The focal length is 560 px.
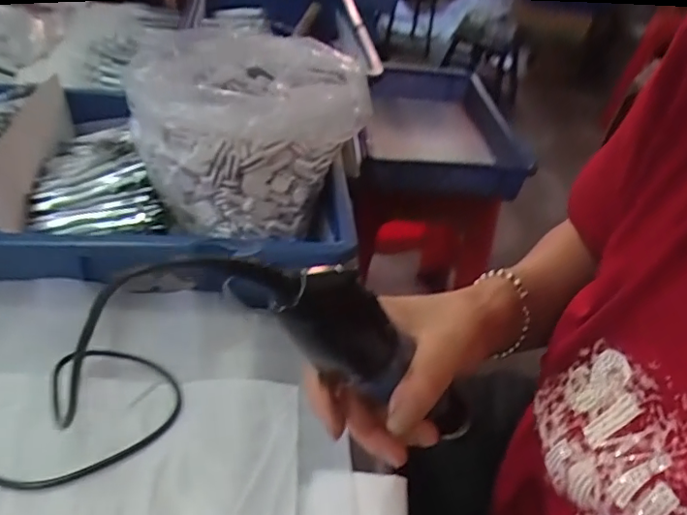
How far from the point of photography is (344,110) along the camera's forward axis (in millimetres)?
463

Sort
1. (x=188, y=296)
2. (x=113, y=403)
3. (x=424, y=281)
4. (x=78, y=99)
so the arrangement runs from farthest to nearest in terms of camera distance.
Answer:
(x=424, y=281) > (x=78, y=99) > (x=188, y=296) > (x=113, y=403)

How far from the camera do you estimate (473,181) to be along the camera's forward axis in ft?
3.17

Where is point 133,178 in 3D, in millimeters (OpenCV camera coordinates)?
(-202, -76, 538)

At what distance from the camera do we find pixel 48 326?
452mm

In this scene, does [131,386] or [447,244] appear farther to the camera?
[447,244]

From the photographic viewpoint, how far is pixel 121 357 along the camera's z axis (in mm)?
420

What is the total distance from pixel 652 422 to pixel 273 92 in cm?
43.7

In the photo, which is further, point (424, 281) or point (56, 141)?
point (424, 281)

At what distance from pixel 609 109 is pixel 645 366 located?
235.3 centimetres

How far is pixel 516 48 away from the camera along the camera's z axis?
2423mm

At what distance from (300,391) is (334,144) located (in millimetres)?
229

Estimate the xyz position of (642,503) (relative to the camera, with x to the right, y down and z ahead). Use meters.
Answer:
(0.137, 0.113, 0.256)

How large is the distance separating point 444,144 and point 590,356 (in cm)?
97.9

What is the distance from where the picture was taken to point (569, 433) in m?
0.31

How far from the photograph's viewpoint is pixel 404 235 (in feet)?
4.63

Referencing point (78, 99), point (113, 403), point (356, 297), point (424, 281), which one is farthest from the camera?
point (424, 281)

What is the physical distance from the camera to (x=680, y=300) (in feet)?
0.88

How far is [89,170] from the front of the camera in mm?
543

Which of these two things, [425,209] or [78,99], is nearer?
[78,99]

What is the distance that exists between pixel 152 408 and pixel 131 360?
0.05m

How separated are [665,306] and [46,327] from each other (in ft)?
1.43

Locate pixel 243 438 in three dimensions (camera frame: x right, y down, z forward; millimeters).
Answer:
(-68, 123, 383)
